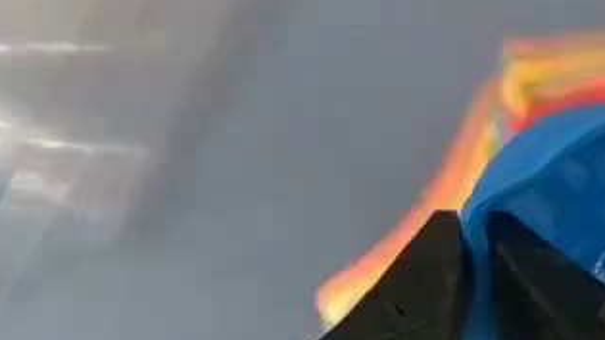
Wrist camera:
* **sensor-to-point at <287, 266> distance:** 26.7 centimetres
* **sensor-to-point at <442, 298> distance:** 7.2 centimetres
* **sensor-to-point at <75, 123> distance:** 28.9 centimetres
